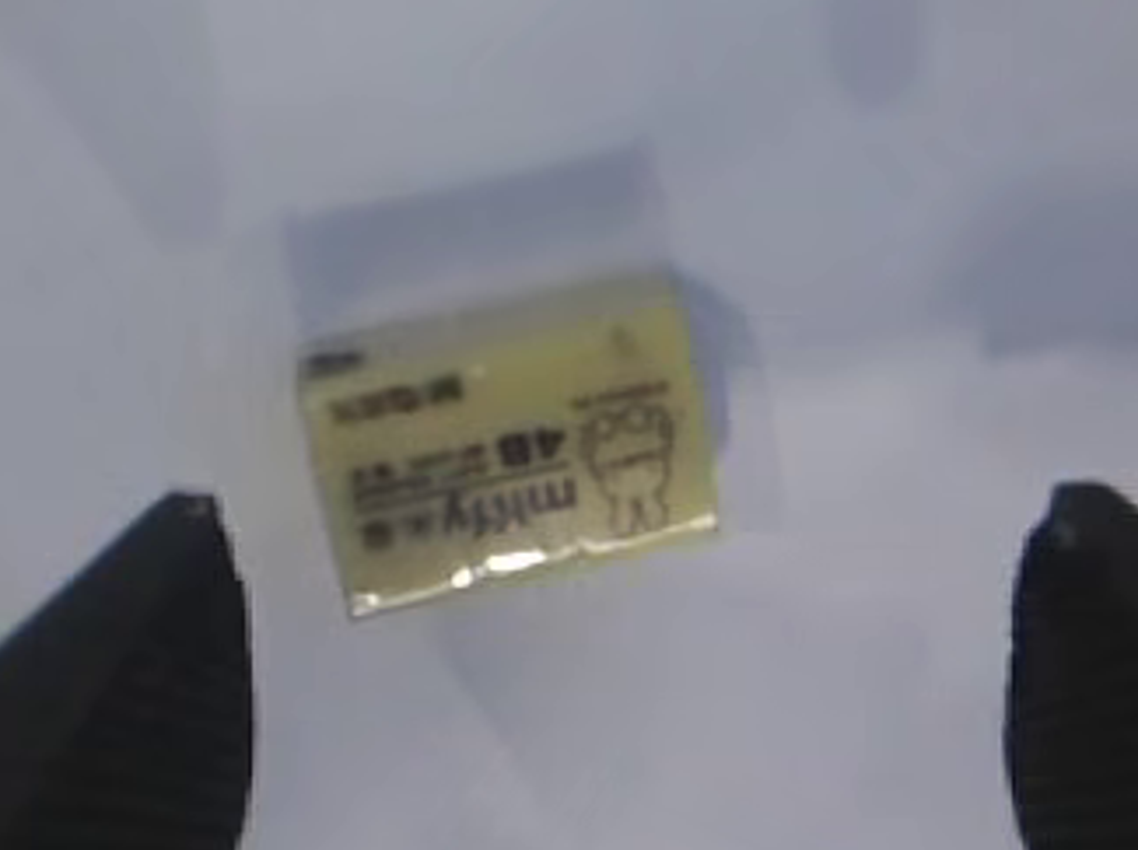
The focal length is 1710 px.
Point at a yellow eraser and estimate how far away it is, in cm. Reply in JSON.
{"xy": [519, 438], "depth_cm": 13.9}
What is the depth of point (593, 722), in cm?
15.9
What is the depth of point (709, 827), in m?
0.164
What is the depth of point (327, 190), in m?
0.142
